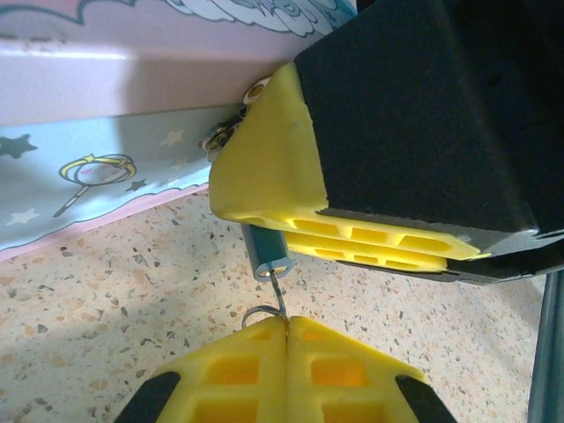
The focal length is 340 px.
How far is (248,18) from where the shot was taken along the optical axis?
0.082 metres

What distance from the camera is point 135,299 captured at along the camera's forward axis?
10.8cm

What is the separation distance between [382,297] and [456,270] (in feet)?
0.324

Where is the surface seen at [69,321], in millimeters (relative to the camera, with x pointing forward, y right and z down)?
(94, -59, 31)

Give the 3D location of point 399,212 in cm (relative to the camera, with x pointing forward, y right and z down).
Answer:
(6.3, 2.2, 0.0)

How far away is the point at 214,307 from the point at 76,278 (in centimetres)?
4.5

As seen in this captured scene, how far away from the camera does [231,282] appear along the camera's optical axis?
0.132 m

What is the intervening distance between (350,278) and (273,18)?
127mm

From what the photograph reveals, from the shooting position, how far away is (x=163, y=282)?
0.381 feet

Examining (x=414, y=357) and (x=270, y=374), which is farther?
(x=414, y=357)

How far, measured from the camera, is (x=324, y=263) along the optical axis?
0.556ft

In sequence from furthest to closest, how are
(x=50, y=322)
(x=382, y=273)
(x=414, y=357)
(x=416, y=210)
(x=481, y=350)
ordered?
(x=481, y=350) > (x=382, y=273) > (x=414, y=357) > (x=50, y=322) > (x=416, y=210)

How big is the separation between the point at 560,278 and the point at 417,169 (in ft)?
1.507

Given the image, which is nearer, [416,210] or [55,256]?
[416,210]

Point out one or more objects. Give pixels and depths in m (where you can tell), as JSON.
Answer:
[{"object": "key", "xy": [278, 295]}, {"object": "padlock", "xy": [263, 250], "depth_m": 0.091}, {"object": "small wire ring", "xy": [254, 314]}]

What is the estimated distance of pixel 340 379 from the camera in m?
0.073

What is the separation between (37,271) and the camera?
0.315 feet

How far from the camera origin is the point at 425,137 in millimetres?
64
